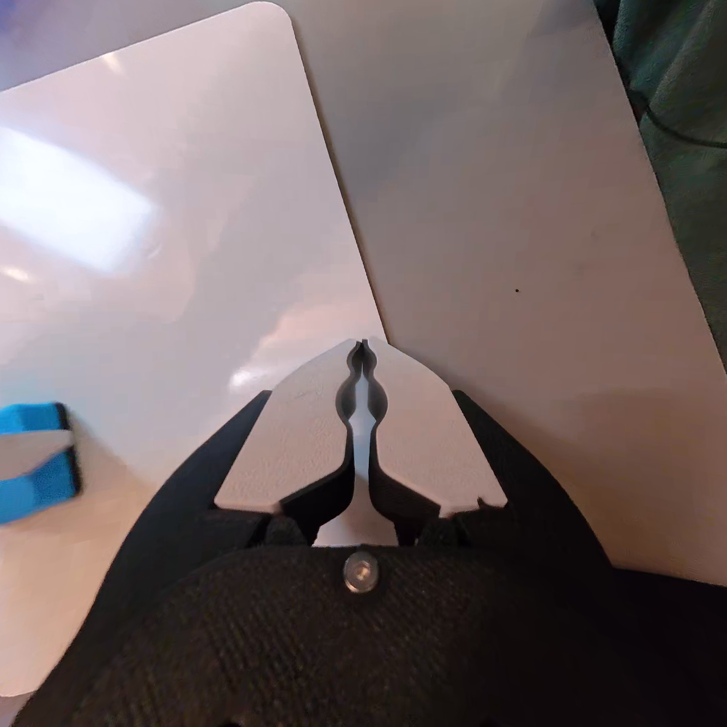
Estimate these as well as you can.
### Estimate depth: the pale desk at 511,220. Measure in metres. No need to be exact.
Roughly 0.15 m from the viewpoint.

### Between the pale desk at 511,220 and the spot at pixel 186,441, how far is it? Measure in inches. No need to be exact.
8 in

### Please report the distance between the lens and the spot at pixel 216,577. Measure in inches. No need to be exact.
Roughly 2 in.

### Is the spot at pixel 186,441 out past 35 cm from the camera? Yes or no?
no

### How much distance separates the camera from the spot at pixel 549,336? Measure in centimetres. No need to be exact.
It's roughly 14 cm from the lens.

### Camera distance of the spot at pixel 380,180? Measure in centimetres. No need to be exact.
Depth: 16 cm.

